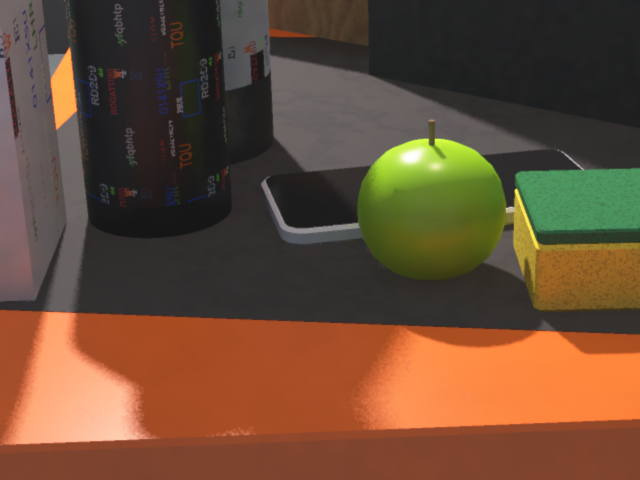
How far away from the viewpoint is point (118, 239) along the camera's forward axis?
0.582 meters

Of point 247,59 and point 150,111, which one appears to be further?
point 247,59

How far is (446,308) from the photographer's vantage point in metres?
0.508

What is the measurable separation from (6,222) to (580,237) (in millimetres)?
224

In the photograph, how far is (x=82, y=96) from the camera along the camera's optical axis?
57.1 centimetres

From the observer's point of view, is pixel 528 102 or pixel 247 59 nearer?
pixel 247 59

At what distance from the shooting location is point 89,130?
57.4 centimetres

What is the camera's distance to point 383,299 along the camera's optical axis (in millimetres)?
517

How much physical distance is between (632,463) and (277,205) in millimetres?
222

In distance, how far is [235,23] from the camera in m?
0.646

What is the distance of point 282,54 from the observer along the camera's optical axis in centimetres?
87.3

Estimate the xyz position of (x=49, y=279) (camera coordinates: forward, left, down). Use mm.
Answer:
(544, 114, 17)

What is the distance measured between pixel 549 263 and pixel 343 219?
115mm

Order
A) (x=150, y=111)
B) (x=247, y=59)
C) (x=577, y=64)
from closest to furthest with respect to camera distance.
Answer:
1. (x=150, y=111)
2. (x=247, y=59)
3. (x=577, y=64)

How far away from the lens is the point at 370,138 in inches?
27.71

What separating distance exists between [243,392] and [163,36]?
175mm

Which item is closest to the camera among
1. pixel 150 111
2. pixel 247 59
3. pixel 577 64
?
pixel 150 111

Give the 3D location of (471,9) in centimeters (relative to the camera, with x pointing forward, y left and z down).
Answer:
(75.3, -8.8, -13.5)

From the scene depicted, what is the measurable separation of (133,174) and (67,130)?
0.577 ft

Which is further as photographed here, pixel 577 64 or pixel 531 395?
pixel 577 64

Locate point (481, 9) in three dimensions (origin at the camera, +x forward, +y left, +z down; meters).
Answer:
(0.749, -0.094, -0.134)

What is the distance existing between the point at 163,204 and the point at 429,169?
0.135m

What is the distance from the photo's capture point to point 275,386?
0.455m
